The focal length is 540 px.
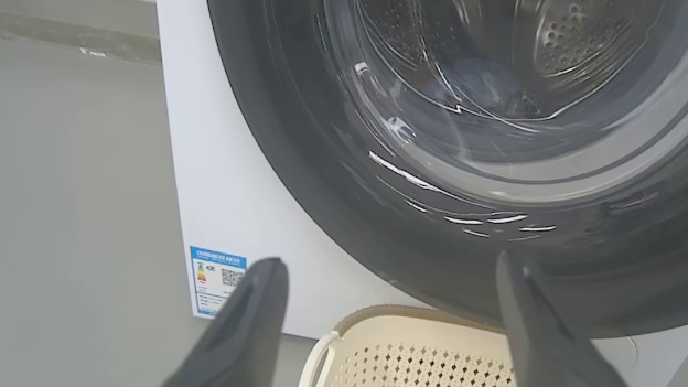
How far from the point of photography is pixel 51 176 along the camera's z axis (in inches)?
39.03

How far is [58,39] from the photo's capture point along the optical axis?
147.6 centimetres

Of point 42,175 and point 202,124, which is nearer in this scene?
point 202,124

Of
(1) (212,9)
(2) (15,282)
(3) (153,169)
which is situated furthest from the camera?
(3) (153,169)

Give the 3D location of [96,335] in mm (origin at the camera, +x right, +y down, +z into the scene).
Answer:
(-305, 179, 702)

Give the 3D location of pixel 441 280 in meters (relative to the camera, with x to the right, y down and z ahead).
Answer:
(0.092, 0.082, 0.494)

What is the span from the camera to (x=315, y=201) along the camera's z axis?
1.684 feet

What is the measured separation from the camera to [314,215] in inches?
20.38

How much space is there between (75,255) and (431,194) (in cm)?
58.1

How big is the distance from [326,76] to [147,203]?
560mm

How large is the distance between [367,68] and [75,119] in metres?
0.883

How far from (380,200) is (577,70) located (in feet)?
0.696

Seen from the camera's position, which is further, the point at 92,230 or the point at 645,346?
the point at 92,230

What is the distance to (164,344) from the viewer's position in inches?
27.26

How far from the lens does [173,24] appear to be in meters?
0.506

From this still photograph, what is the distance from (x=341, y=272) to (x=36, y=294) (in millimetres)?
429

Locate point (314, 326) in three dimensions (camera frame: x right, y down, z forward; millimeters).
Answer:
(-34, 167, 674)

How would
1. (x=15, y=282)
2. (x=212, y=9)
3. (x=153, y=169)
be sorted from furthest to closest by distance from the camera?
(x=153, y=169) > (x=15, y=282) > (x=212, y=9)

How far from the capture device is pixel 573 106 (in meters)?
0.474

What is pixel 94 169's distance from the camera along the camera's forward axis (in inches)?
40.34

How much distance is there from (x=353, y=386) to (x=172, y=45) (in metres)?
0.398

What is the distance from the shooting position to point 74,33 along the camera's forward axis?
4.772ft

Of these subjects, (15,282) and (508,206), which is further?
(15,282)
